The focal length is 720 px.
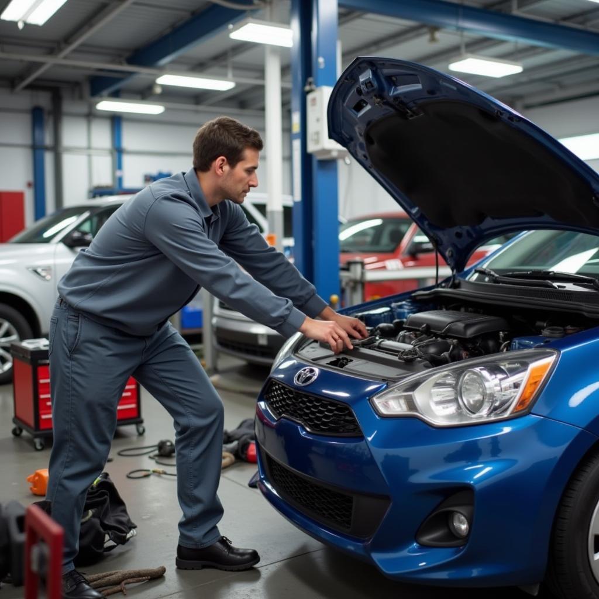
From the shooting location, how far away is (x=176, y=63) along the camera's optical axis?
14.4 m

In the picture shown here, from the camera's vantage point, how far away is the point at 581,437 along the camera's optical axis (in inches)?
78.3

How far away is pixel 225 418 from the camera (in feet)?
16.7

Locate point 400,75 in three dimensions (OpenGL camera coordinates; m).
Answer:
(0.36, 0.80, -2.58)

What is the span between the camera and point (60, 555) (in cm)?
122

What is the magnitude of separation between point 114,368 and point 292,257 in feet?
15.0

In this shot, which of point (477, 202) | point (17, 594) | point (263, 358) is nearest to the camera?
point (17, 594)

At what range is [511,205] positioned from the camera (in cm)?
296

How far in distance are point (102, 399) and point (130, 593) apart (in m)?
0.70

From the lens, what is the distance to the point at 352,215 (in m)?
18.9

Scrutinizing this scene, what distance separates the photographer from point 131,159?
16953mm

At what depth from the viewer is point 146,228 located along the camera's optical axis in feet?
7.89

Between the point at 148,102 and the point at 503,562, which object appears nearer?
the point at 503,562

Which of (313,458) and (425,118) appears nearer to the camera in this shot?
(313,458)

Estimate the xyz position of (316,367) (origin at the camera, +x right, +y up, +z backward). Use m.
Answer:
(0.06, -0.24, -2.52)

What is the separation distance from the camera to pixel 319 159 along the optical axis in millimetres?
6094

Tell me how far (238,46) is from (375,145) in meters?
10.5

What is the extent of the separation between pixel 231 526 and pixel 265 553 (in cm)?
33

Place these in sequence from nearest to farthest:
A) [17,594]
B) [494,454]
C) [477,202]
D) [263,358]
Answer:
1. [494,454]
2. [17,594]
3. [477,202]
4. [263,358]

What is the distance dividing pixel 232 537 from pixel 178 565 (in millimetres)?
343

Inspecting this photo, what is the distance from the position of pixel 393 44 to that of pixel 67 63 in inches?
219

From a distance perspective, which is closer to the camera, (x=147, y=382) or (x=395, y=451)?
(x=395, y=451)

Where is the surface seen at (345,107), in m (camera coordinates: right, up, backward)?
(0.19, 0.79, -2.96)
